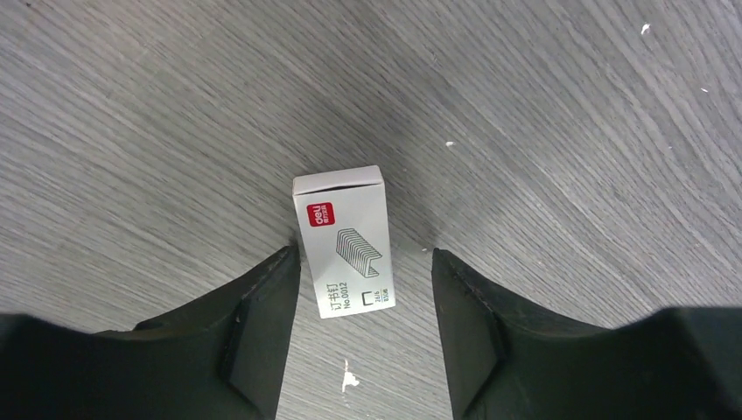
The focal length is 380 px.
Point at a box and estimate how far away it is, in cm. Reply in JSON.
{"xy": [339, 197], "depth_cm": 12.3}
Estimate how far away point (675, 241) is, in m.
0.169
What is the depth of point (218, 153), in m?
0.129
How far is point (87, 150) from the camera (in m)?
0.124
